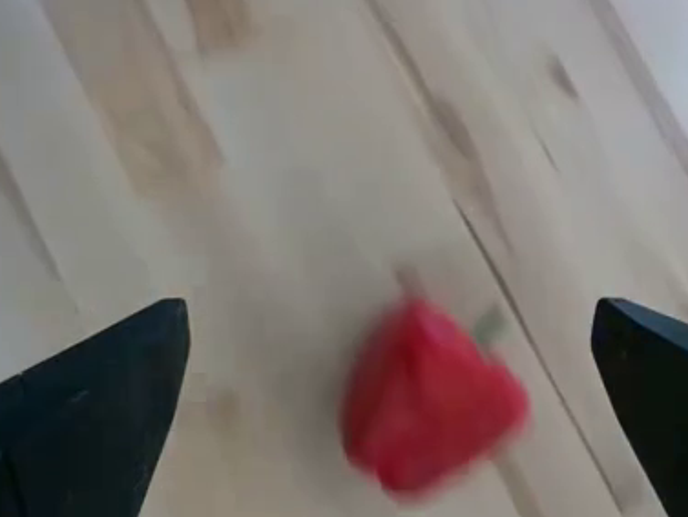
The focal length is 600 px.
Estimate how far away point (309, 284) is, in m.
0.274
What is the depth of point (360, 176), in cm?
28.4
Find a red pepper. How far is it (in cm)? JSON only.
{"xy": [435, 400], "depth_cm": 21.9}
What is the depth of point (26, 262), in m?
0.257
